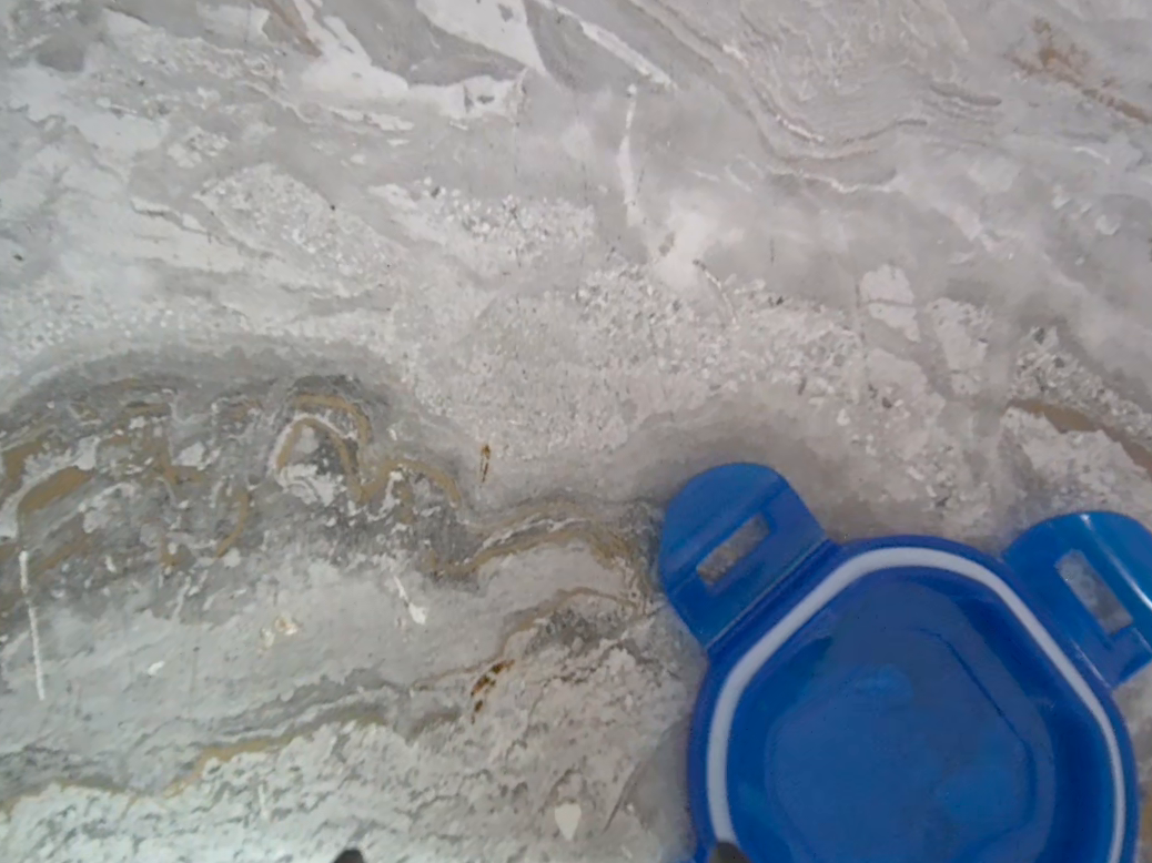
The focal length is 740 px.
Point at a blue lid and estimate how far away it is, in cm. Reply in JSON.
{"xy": [909, 742], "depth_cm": 14.9}
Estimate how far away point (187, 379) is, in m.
0.151
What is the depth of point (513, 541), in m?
0.151
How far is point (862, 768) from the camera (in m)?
0.148
